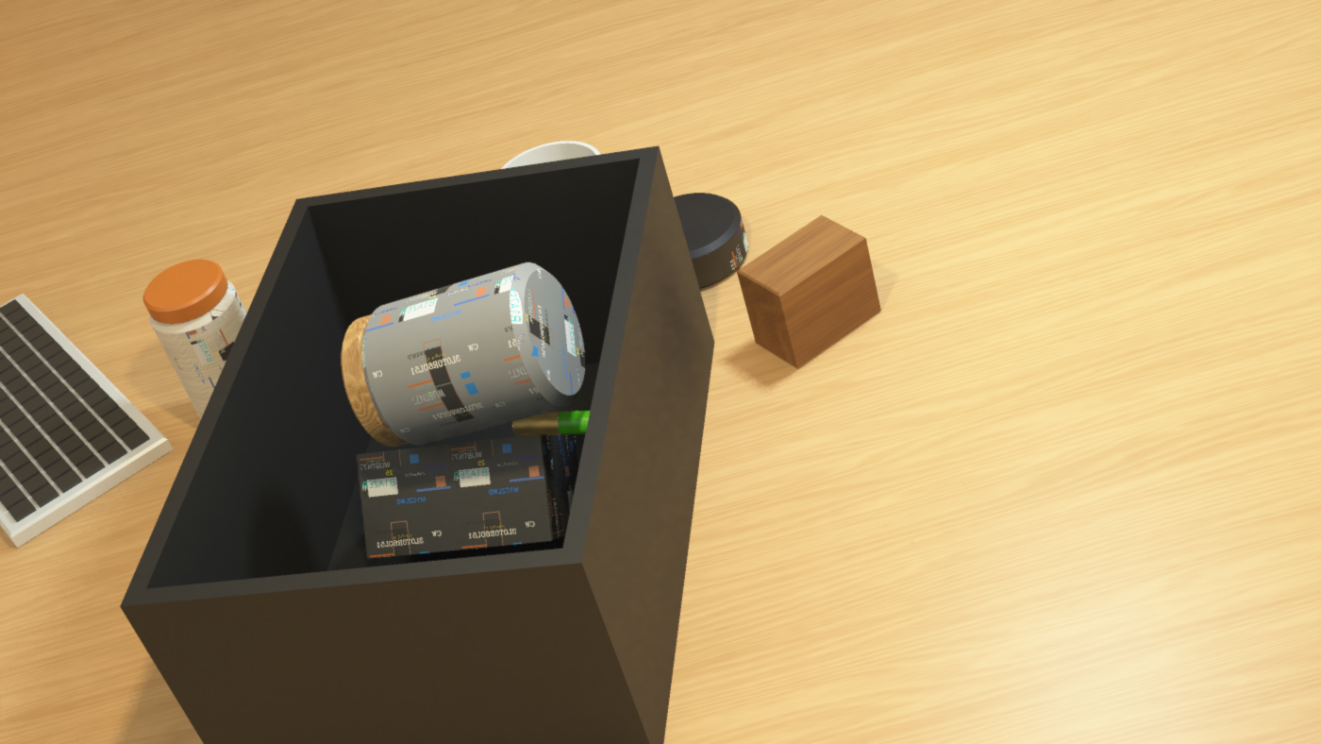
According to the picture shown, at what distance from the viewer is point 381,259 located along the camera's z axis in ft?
4.277

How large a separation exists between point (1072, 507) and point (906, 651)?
5.69 inches

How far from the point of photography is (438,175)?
1.606m

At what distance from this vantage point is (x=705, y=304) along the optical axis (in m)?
1.374

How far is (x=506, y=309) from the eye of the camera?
106.9 centimetres

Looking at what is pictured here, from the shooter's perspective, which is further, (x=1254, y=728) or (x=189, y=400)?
(x=189, y=400)

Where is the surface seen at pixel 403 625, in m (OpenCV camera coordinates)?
(-0.137, 0.135, 0.991)

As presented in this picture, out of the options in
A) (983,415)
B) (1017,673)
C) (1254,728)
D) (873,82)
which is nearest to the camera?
(1254,728)

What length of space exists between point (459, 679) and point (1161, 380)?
49.4 centimetres

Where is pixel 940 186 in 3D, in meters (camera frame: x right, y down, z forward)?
(0.213, -0.141, 1.417)

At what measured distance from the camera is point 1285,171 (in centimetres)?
133.0

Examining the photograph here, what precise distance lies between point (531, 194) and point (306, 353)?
18.5 cm

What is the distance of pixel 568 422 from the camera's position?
1.129 metres

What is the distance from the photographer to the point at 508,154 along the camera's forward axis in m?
1.605

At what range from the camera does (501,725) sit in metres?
1.037

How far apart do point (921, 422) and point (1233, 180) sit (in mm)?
316

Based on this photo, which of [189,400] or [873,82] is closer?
[189,400]
